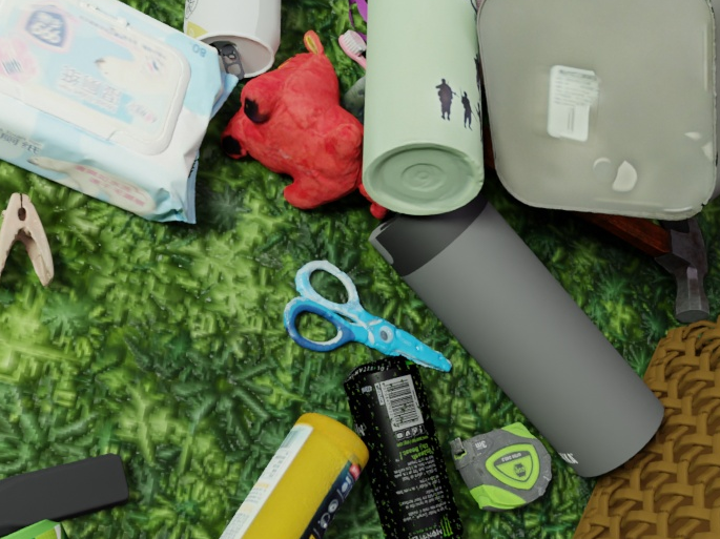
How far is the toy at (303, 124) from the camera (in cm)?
66.6
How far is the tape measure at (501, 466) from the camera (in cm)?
69.3
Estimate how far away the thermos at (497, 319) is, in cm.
69.8
